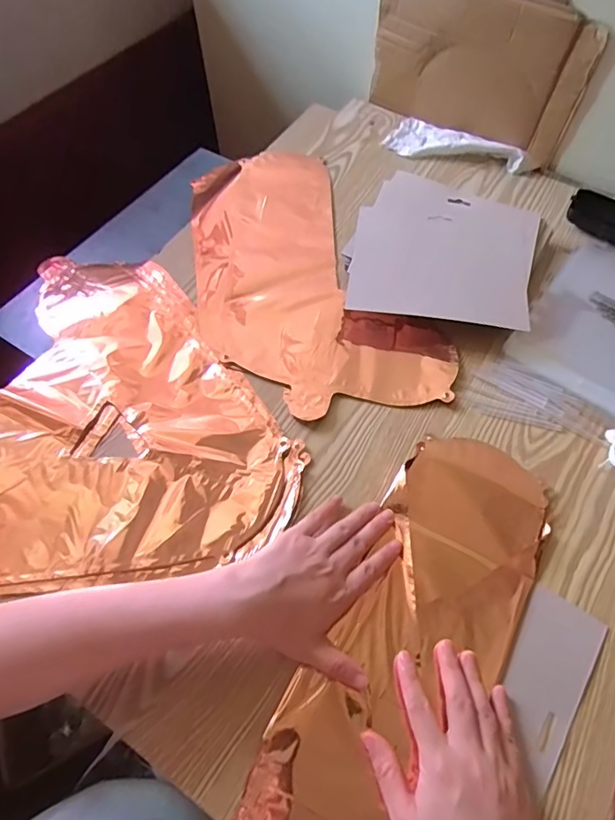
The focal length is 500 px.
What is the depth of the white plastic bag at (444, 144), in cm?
68.3
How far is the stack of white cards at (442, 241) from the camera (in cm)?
57.9
